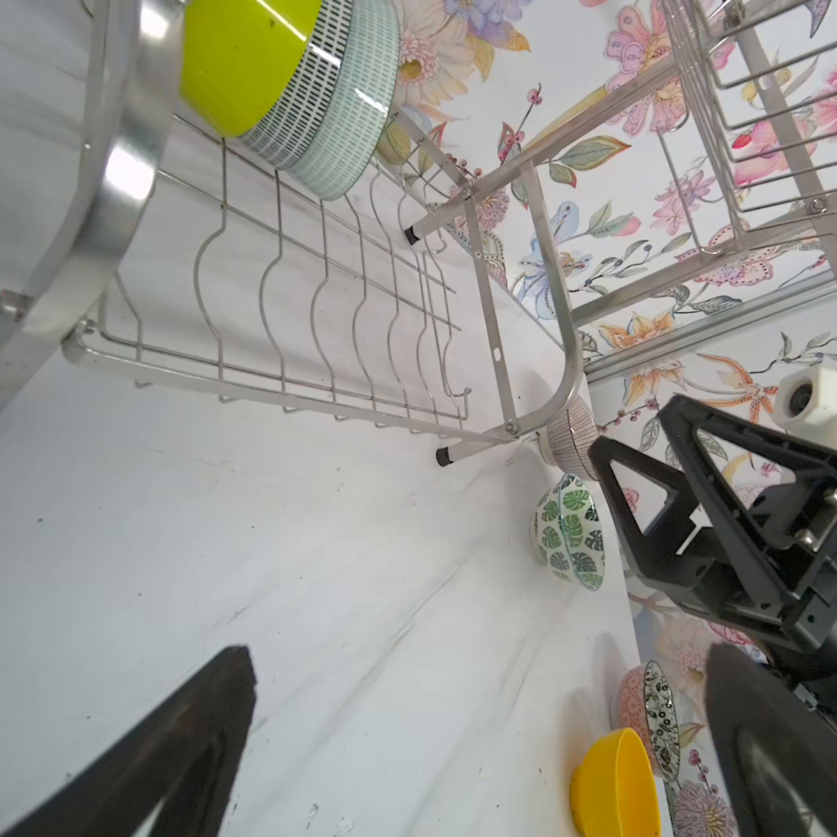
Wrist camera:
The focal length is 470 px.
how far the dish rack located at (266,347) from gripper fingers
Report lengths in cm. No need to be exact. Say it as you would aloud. Twenty-seven centimetres.
